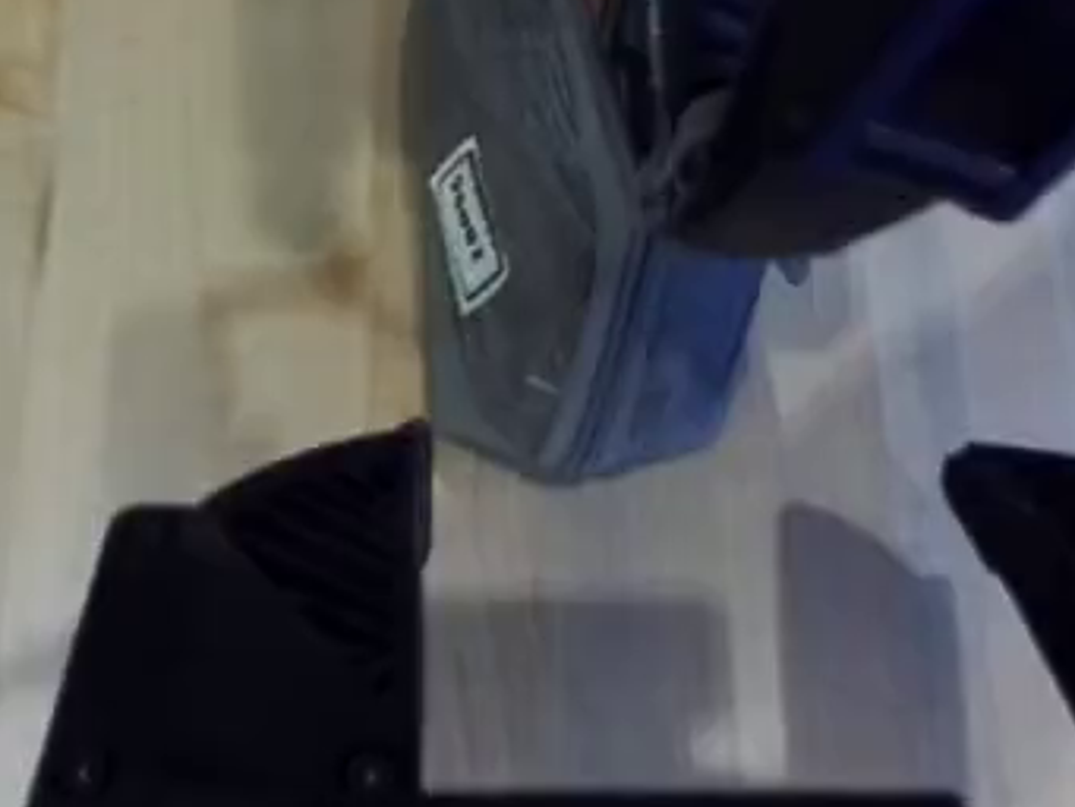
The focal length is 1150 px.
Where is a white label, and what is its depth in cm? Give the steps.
Location: (477, 256)
Edge pixels: (449, 154), (486, 301)
Apparent size = √((486 − 449)² + (301 − 154)²) = 152 px
Actual size ≈ 3.5 cm
Distance = focal length × actual size / apparent size = 1150 × 3.5 / 152 = 26.5 cm
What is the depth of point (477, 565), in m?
0.291
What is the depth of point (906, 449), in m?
0.302
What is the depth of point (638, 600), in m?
0.289
